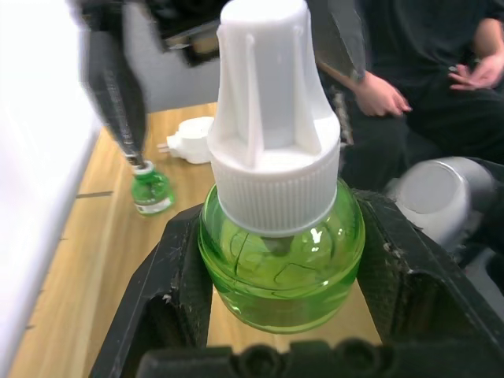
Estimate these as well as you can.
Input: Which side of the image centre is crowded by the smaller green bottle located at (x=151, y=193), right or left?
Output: left
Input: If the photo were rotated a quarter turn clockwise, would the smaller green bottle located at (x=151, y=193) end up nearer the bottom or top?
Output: top
